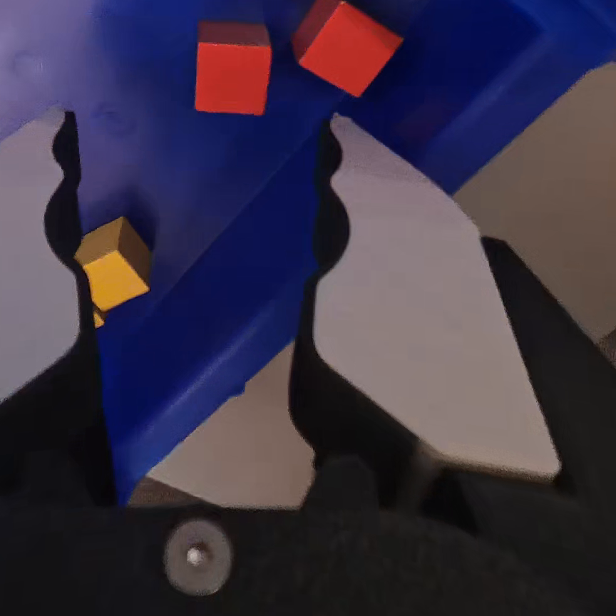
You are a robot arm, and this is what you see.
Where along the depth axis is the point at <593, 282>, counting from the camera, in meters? Around 0.250 m.
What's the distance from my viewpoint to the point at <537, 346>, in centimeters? That's 8.4 cm.
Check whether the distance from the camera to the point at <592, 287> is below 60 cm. Yes.
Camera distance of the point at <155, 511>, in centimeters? The camera is 5.7 cm from the point at <155, 511>.
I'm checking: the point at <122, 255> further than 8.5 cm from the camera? Yes.
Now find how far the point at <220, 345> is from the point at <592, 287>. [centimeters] My estimate is 15.4 cm.
